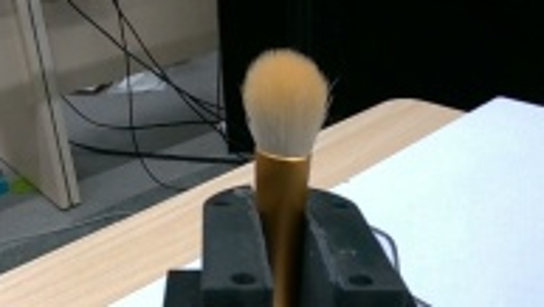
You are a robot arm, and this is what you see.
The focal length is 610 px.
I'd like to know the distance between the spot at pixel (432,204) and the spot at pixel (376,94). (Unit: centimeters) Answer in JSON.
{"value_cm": 105.1}
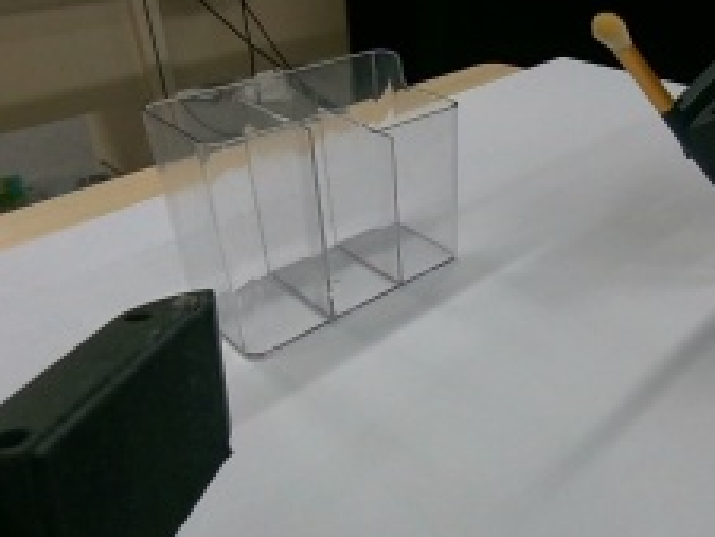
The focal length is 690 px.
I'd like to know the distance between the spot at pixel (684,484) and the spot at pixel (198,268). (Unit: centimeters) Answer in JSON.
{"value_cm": 22.1}
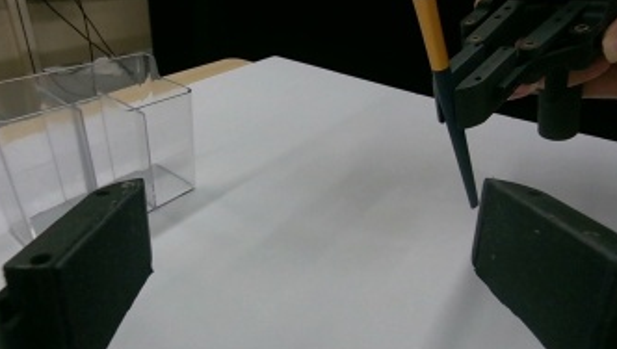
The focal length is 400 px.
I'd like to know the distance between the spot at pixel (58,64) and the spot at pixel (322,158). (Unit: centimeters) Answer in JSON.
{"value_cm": 160.8}
